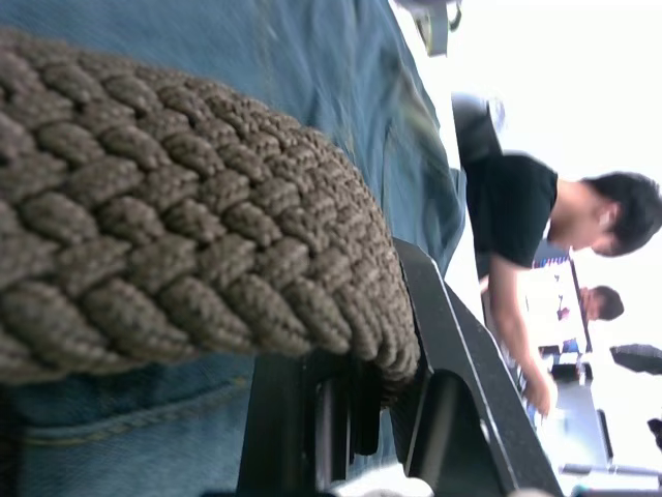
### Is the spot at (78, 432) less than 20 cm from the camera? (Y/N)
Y

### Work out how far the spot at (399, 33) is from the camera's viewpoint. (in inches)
17.8 in

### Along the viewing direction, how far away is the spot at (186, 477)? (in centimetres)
13.8 cm

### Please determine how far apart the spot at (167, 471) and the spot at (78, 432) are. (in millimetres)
34 mm

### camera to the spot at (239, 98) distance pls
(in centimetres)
6.2 cm

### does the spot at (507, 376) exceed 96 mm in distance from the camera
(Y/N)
N

